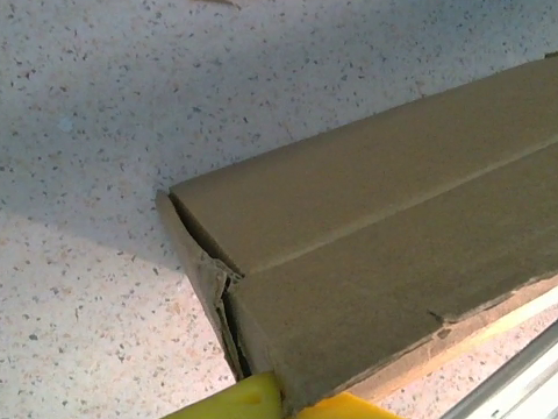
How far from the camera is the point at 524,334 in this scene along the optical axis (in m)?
0.319

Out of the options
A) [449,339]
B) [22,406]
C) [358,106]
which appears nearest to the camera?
[449,339]

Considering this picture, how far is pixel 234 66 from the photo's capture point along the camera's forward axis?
0.277m

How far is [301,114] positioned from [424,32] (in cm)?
10.8

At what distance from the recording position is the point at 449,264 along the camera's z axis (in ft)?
0.328

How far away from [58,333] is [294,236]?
0.178 meters

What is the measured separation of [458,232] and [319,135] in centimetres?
17.4

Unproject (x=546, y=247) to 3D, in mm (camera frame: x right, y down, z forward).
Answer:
(59, 8, 99)

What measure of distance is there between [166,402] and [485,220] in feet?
0.697

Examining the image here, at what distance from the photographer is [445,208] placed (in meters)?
0.123

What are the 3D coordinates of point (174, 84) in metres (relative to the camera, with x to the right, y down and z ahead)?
(-0.061, -0.072, 0.267)

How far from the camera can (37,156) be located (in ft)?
0.805

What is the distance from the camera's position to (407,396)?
0.293m

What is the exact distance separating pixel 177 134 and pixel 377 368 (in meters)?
0.215

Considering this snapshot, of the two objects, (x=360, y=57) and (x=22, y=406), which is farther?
(x=360, y=57)

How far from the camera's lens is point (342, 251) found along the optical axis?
0.375 ft

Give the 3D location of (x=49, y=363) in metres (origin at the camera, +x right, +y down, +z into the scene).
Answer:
(-0.125, 0.084, 0.240)

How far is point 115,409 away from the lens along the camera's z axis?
24.7 cm

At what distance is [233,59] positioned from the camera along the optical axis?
0.907ft

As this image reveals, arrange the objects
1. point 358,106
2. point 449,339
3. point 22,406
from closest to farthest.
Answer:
point 449,339
point 22,406
point 358,106

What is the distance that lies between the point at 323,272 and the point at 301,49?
0.703 feet

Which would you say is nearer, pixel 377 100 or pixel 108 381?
pixel 108 381
